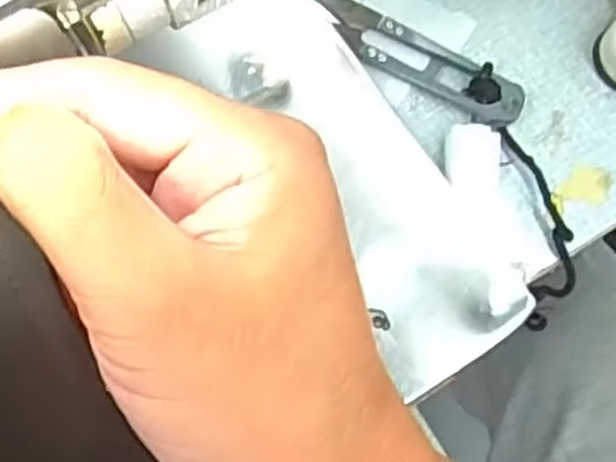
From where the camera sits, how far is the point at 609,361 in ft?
1.491

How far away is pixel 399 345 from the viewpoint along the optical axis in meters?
0.305

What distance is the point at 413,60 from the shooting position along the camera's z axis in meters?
0.350

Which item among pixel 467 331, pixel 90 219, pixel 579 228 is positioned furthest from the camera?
pixel 579 228

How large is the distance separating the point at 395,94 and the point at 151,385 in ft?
0.718

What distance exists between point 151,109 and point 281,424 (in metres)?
0.073

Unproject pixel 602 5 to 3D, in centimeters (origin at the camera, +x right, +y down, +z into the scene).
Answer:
(12.8, -9.8, 36.1)

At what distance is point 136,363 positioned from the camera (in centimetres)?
16.2

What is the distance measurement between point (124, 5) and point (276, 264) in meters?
0.081

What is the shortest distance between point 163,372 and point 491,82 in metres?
0.226

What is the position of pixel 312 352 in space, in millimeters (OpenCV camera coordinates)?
(1, 25, 172)

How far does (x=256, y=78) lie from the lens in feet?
1.090

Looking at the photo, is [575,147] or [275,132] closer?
[275,132]

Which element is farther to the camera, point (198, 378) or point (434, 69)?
point (434, 69)

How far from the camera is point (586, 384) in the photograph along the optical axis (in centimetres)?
45.3

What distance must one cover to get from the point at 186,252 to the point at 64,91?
0.049m

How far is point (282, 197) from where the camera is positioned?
0.179 meters

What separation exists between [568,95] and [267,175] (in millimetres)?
213

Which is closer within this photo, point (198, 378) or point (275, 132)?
point (198, 378)

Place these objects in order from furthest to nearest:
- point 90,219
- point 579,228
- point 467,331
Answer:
1. point 579,228
2. point 467,331
3. point 90,219

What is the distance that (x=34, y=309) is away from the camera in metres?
0.181

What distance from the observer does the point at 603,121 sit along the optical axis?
0.350 m

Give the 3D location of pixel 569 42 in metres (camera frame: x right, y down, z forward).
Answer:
(0.113, -0.081, 0.357)
